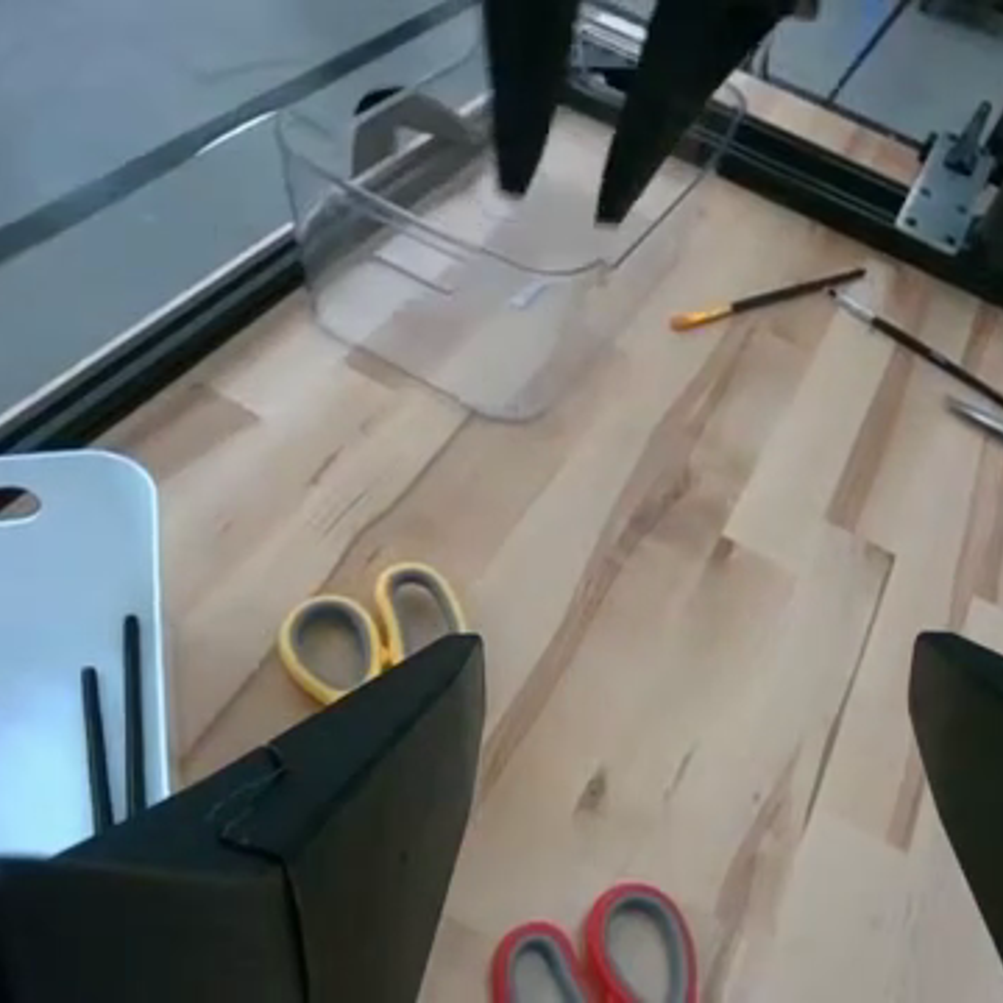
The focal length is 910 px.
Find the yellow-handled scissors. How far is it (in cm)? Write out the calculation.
Pixel: (413, 614)
Endpoints: (285, 670), (444, 583)
Size in the image = √((444 − 285)² + (670 − 583)²) = 181 px
True size ≈ 7.3 cm
Depth = focal length × true size ÷ size in the image = 910 × 7.3 ÷ 181 = 36.7 cm
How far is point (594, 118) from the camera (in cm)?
69.5
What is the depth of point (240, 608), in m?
0.377
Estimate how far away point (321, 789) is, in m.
0.066
